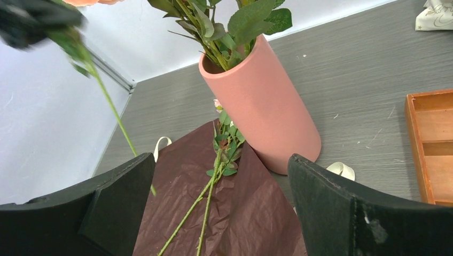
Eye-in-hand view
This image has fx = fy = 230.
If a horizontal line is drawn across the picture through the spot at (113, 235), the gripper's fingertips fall above it.
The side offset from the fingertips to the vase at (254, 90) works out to 3.9 centimeters to the right.
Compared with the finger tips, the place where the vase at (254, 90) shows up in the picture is higher.
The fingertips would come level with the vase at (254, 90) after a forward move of 13.2 centimeters.
